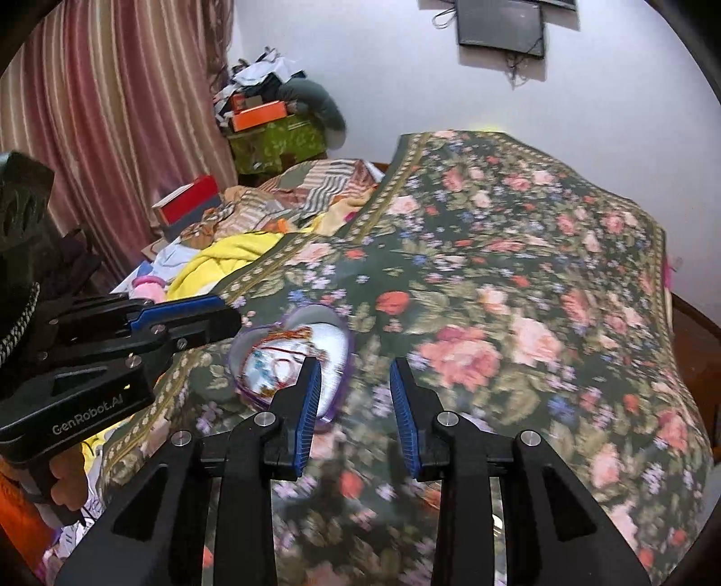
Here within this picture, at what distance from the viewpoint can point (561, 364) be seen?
7.19 inches

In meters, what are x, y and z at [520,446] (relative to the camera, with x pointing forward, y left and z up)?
(0.061, -0.049, -0.042)

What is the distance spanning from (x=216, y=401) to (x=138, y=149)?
1671 millimetres

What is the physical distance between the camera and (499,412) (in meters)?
0.164

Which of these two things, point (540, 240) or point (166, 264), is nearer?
point (540, 240)

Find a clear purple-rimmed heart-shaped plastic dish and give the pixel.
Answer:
(292,356)

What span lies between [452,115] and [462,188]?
36.80 inches

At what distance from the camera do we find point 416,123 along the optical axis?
122.1 centimetres

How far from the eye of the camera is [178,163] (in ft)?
4.281

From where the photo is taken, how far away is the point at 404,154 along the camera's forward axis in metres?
0.552

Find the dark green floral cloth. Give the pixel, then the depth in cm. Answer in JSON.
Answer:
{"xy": [517, 279], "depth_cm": 29.2}

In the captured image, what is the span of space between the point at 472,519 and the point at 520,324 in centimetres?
21.6

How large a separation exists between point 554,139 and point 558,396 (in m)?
1.316

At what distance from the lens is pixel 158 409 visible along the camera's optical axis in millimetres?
238

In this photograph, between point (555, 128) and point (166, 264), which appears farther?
point (555, 128)

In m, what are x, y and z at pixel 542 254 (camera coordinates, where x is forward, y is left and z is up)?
(0.327, -0.272, 0.063)

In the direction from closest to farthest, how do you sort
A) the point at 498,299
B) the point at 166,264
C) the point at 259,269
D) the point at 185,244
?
the point at 498,299 → the point at 259,269 → the point at 166,264 → the point at 185,244

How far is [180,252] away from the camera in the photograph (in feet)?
2.147

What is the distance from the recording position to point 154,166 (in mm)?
1189
